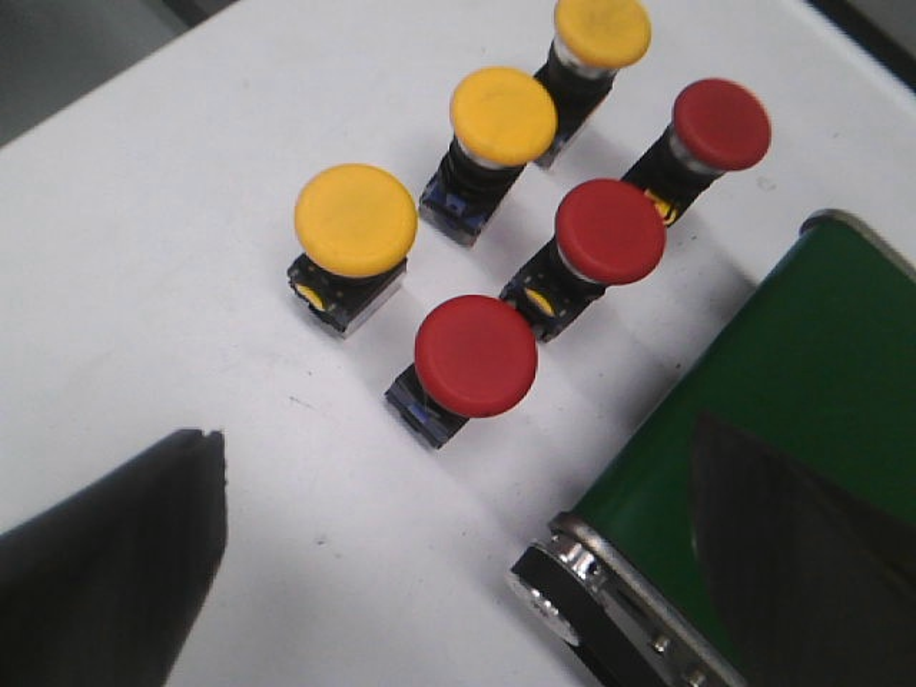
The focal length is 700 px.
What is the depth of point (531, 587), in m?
0.199
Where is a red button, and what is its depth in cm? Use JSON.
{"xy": [475, 349], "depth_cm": 21.2}
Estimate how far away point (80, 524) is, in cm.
7.3
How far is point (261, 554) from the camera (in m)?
0.250
